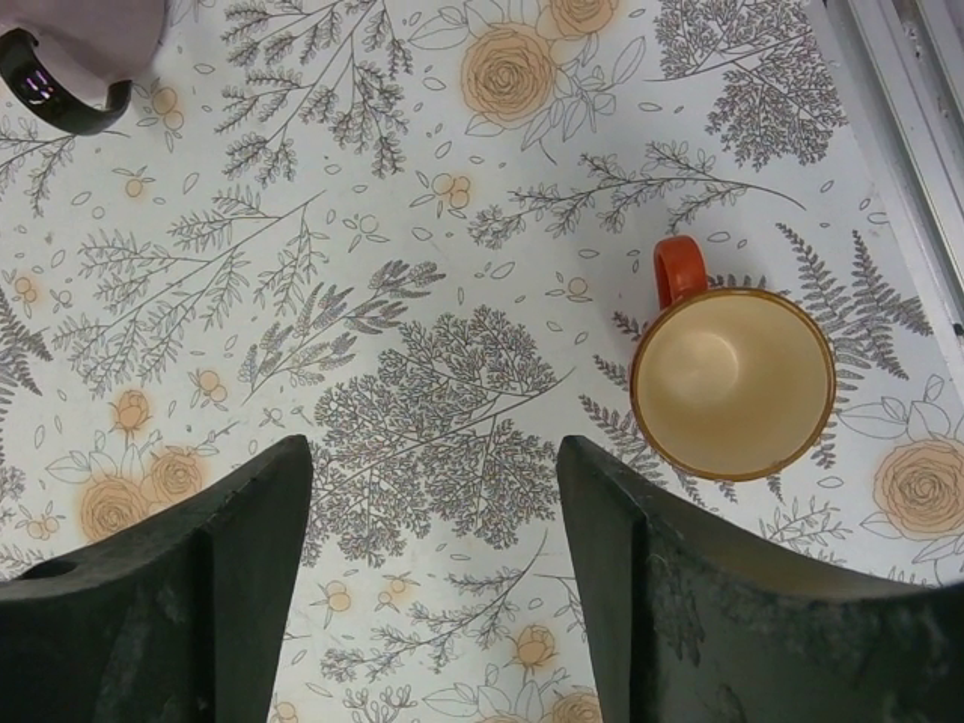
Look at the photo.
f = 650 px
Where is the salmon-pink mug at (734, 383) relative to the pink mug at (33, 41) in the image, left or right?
Right.

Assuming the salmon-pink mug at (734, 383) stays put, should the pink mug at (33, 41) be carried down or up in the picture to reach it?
Down.

